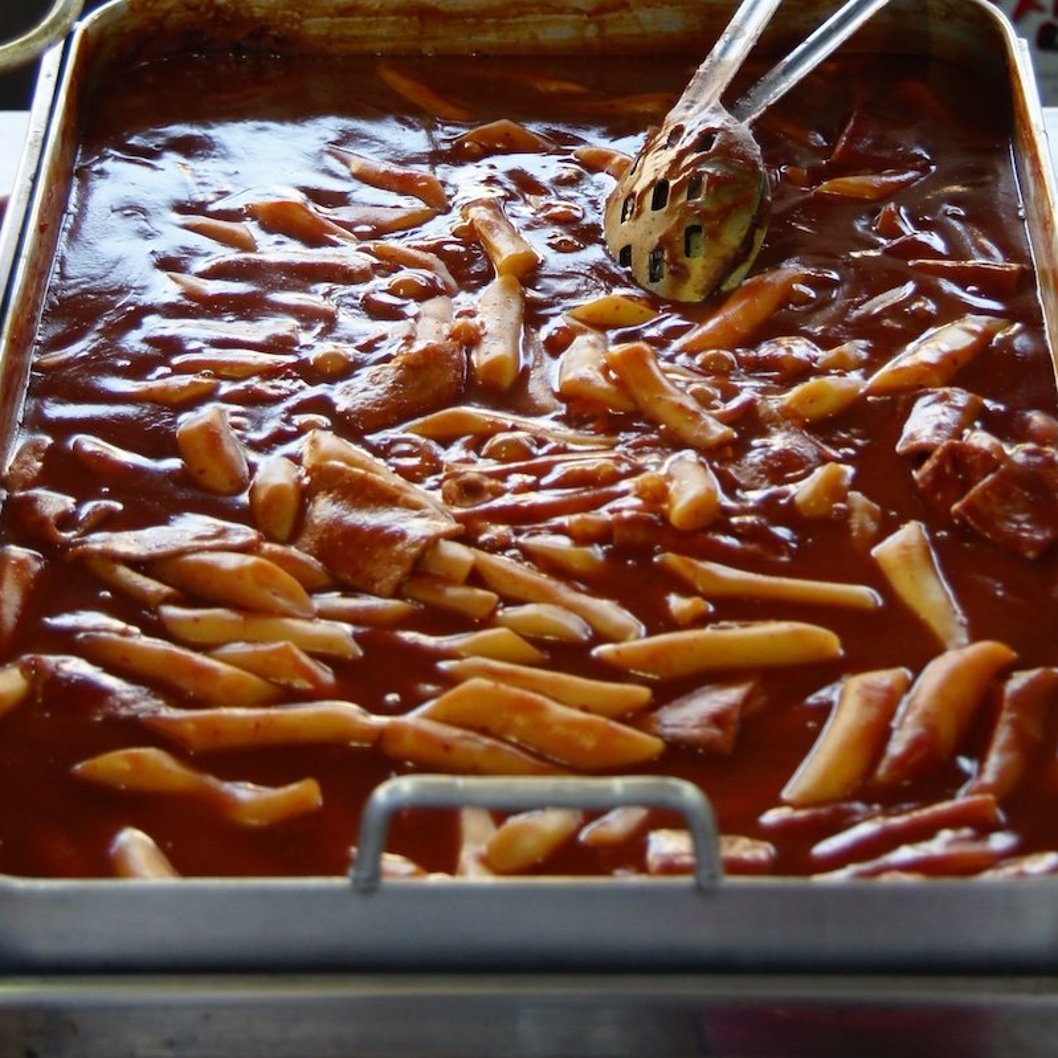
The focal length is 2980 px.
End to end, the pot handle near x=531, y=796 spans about 11.0 centimetres.
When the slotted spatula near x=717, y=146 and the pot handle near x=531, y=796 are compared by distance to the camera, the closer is the pot handle.
